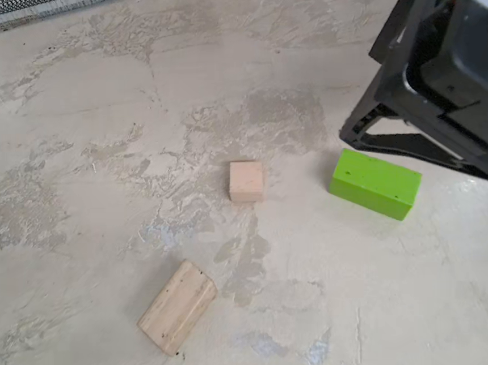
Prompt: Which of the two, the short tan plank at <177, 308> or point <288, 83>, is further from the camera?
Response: point <288, 83>

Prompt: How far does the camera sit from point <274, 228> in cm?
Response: 34.6

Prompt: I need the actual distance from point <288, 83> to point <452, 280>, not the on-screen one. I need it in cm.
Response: 22.2

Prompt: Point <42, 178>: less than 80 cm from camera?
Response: Yes

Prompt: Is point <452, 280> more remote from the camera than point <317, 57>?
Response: No

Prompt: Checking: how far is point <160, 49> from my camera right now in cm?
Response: 45.9

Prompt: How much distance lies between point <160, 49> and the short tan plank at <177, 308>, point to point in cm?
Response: 30.4

